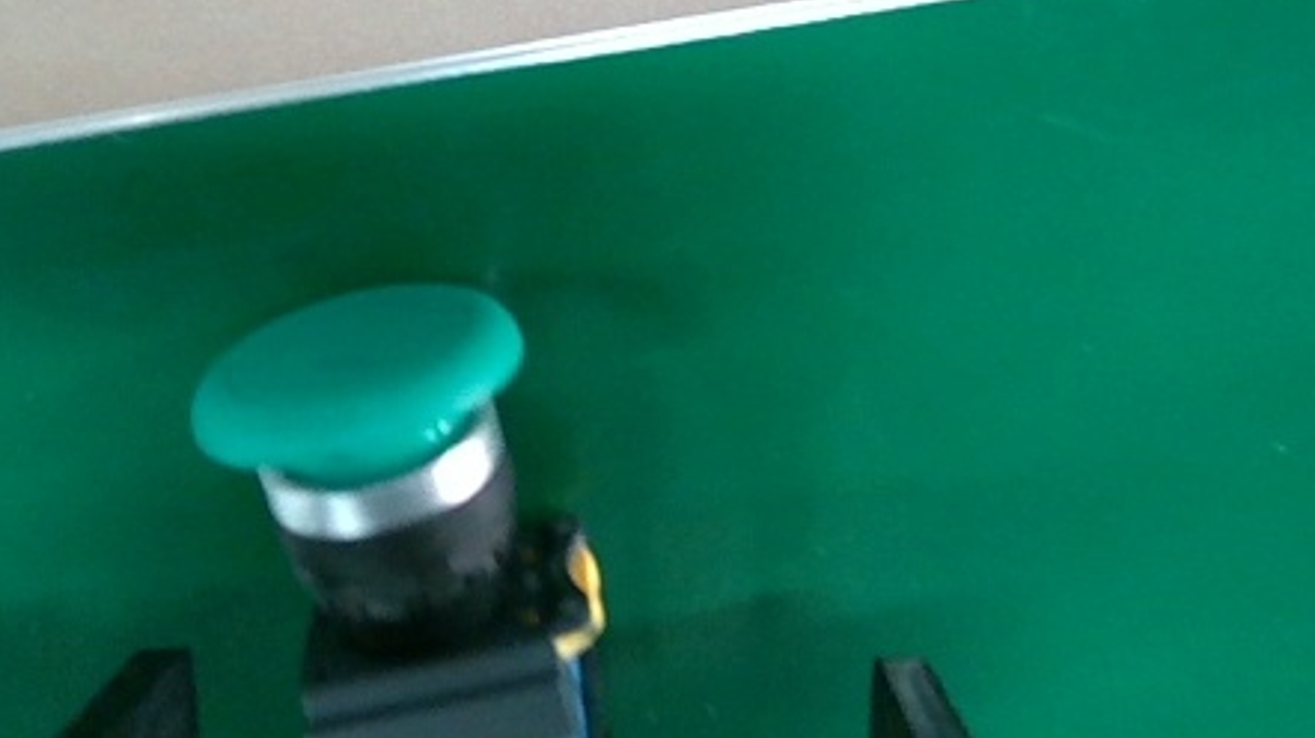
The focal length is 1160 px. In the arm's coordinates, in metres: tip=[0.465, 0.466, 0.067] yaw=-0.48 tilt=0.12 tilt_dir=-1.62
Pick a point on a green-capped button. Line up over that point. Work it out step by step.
Green-capped button: at (364, 382)
Spot straight below the gripper: (544, 688)
Offset right in the image ≈ -0.021 m
Offset up in the image ≈ 0.050 m
Image right, in the arm's axes = (cos(yaw), sin(yaw)) = (cos(-0.48), sin(-0.48)) = (0.887, -0.462)
Image up, in the arm's axes = (-sin(yaw), cos(yaw)) = (0.462, 0.887)
Move = offset right · image right + offset up · image up = -0.021 · (0.887, -0.462) + 0.050 · (0.462, 0.887) = (0.004, 0.054) m
Goal = tip + move = (0.465, 0.466) + (0.004, 0.054) = (0.469, 0.520) m
Distance to move = √(0.004² + 0.054²) = 0.054 m
Lined up before the move (within 0.02 m)? 0.054 ≥ 0.02, so no
